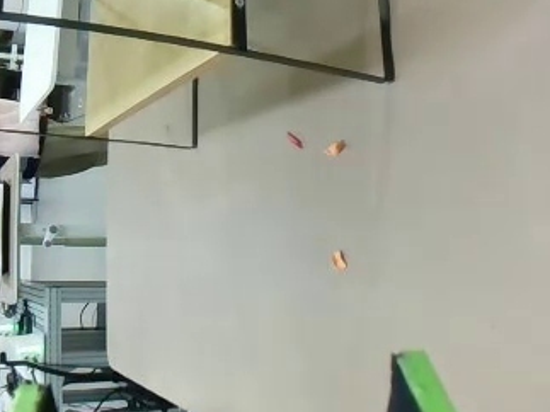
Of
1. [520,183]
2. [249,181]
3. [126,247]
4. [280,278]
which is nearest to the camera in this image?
[520,183]

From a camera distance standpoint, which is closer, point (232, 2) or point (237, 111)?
point (232, 2)

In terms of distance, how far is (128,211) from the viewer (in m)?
1.082

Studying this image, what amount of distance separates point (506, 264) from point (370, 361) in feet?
0.560

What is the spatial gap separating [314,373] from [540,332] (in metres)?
0.269

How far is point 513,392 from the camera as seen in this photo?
0.406m

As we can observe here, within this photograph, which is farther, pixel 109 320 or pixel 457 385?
pixel 109 320

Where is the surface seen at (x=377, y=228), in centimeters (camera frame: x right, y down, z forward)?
(9.0, 2.0, 53.8)

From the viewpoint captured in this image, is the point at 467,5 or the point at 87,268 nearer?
the point at 467,5

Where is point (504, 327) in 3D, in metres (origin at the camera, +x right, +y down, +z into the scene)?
(0.167, 0.087, 0.417)

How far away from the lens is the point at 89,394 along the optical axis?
2550mm

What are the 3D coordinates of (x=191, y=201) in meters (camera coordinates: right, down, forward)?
(-0.117, -0.006, 0.862)

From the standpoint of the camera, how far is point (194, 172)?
85.0 cm

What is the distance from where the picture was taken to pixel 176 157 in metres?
0.913

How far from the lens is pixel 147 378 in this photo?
3.219ft

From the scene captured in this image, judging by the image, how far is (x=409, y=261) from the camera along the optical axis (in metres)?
0.502

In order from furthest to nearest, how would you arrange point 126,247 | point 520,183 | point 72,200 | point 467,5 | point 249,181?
point 72,200 → point 126,247 → point 249,181 → point 467,5 → point 520,183

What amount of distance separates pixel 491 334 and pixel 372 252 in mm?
146

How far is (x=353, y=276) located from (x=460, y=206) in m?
0.142

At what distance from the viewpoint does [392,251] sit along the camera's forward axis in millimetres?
522

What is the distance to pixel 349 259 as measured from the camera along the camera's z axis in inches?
22.35

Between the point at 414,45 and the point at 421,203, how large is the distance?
0.134m

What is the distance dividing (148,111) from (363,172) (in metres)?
0.552
